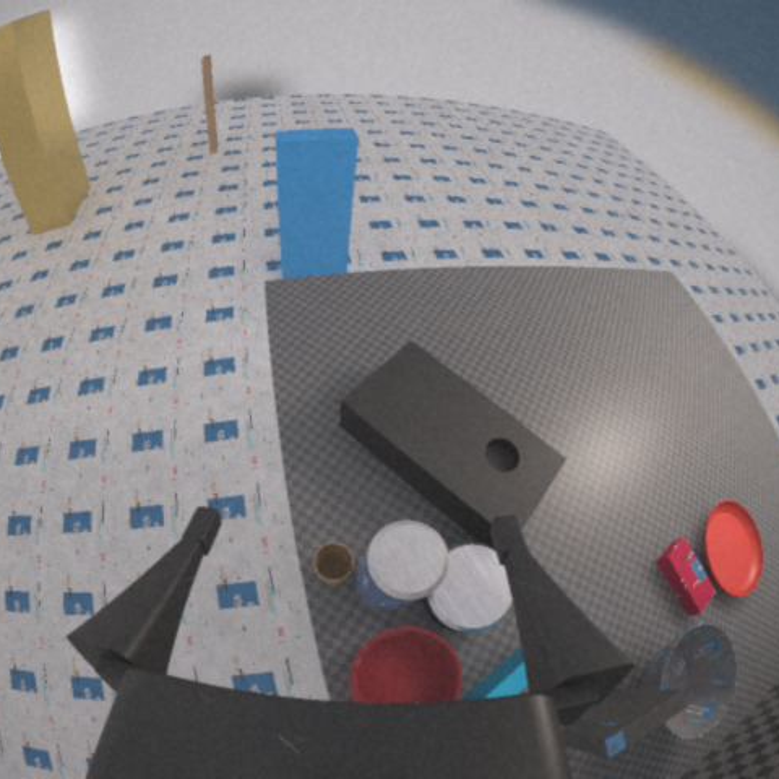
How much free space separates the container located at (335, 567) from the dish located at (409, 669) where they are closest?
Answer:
Approximately 5.6 cm
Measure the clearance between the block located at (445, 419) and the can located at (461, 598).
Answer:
Approximately 0.7 cm
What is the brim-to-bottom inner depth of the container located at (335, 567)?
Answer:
Approximately 4.1 cm
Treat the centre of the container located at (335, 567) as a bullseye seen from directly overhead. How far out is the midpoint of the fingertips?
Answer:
Approximately 2.0 cm
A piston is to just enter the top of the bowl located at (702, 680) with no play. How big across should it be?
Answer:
Approximately 12.4 cm
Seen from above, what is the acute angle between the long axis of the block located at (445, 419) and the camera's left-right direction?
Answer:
Approximately 41 deg
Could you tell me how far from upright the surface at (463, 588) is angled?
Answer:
Approximately 90 deg
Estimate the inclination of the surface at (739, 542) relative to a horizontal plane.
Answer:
Approximately 0 deg
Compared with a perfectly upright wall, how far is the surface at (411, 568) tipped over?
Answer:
Approximately 90 deg
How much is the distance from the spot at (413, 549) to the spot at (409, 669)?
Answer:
Approximately 16.0 cm
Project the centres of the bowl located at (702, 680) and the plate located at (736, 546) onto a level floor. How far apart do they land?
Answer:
Approximately 21.4 cm
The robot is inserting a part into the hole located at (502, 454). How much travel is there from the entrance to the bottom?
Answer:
Approximately 1.6 cm
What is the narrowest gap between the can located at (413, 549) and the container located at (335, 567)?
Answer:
Approximately 0.6 cm
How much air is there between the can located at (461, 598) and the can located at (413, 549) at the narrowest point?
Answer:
Approximately 0.7 cm
